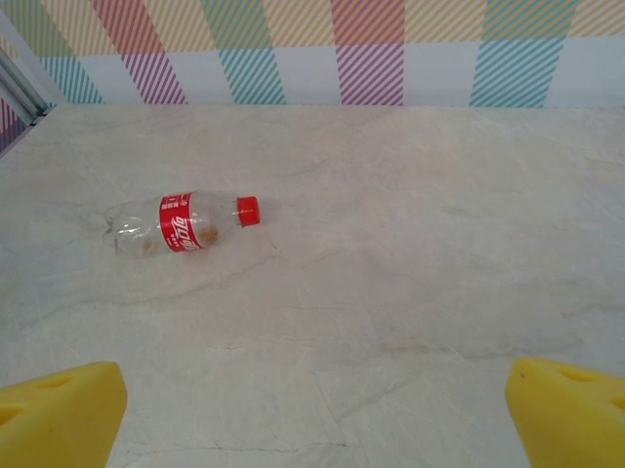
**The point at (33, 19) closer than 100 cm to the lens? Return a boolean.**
true

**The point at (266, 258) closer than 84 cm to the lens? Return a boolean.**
true

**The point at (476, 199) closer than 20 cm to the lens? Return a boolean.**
false

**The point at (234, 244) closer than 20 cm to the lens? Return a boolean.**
false

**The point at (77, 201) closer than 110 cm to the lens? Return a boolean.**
true

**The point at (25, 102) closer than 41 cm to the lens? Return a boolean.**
false

